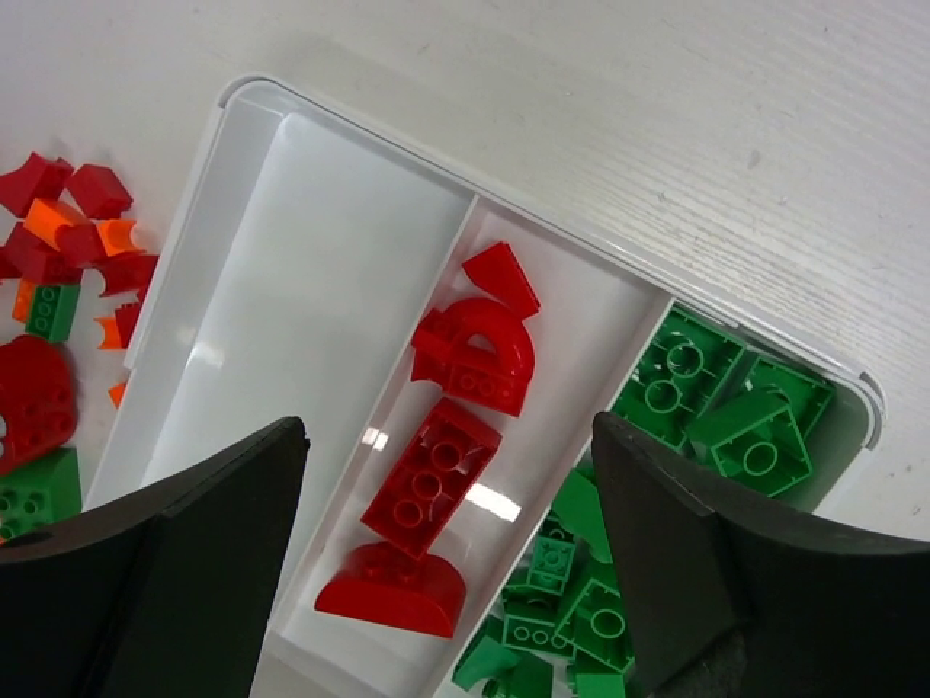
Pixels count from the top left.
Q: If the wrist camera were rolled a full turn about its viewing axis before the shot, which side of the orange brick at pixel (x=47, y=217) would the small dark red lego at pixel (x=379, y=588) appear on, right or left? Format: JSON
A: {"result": "right"}
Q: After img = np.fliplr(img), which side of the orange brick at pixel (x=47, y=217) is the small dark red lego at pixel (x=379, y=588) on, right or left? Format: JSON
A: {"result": "left"}
